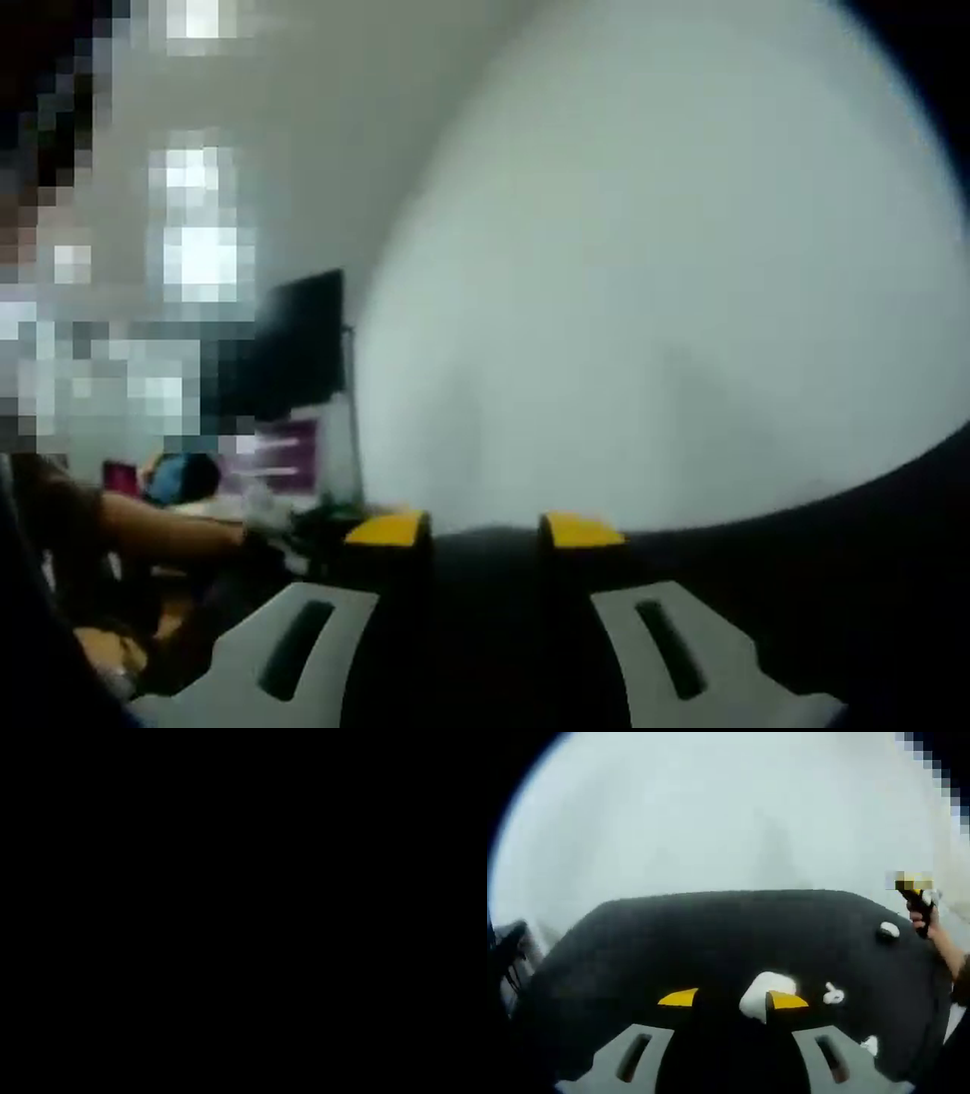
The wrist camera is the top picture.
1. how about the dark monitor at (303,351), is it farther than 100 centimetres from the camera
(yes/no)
No
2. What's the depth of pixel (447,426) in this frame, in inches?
43.5
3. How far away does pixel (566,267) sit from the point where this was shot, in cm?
64.4
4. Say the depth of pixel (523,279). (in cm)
76.1
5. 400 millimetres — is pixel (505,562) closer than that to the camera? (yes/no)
No
